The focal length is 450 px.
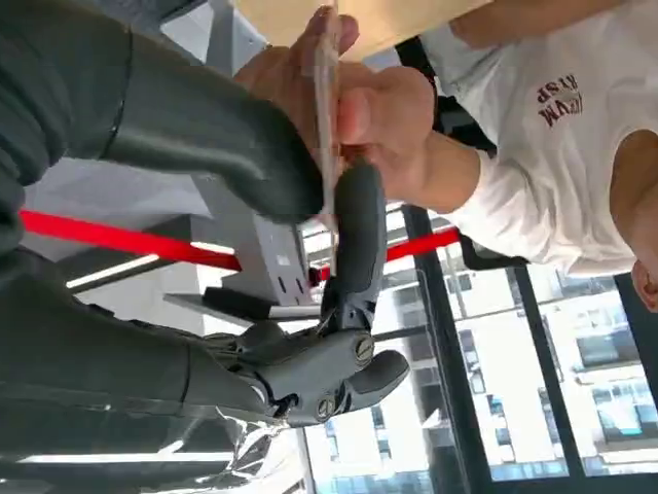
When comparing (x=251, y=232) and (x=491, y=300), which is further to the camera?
(x=491, y=300)

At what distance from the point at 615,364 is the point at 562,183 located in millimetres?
3186

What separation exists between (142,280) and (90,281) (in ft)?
1.48

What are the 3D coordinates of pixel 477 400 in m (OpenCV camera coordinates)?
(1.141, 1.181, 3.391)

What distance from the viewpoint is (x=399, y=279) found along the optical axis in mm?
3779

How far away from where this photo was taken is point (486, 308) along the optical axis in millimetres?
3489

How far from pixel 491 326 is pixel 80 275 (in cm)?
320.1

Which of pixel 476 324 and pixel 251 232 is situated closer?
pixel 251 232

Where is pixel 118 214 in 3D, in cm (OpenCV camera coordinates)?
(-133.2, -20.5, 281.5)

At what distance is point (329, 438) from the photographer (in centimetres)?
385.7

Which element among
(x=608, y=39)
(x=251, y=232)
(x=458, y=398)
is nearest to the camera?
(x=608, y=39)

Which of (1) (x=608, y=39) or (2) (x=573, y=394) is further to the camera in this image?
(2) (x=573, y=394)

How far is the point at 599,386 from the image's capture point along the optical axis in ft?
10.20

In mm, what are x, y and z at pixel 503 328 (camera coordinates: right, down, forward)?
(1341, 630, 3406)

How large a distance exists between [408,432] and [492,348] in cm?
98.8

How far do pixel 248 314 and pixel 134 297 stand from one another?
2.55 metres

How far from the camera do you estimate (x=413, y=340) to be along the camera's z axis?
12.178ft

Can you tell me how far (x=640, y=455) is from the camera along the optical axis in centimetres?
294.1

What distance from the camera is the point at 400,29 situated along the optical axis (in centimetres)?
55.3

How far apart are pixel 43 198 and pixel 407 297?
2.67m

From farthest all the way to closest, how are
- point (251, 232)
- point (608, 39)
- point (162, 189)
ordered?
point (162, 189) > point (251, 232) > point (608, 39)

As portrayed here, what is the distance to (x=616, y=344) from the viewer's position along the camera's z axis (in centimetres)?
312.2

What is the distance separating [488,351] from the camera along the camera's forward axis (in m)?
3.42
